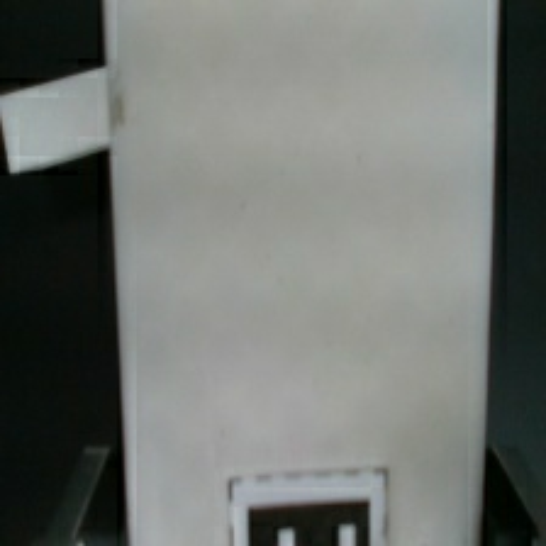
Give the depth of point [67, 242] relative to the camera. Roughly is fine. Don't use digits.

twenty-two centimetres

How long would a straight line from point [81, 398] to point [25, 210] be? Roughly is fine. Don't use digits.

seven centimetres

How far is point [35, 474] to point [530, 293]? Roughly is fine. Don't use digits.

thirty-one centimetres

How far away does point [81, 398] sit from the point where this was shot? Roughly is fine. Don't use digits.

twenty-three centimetres

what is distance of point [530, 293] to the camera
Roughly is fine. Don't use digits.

twenty-four centimetres

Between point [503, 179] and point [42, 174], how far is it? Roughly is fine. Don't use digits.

twenty-seven centimetres

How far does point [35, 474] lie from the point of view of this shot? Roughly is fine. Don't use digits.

twenty-three centimetres

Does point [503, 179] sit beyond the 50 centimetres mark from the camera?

no

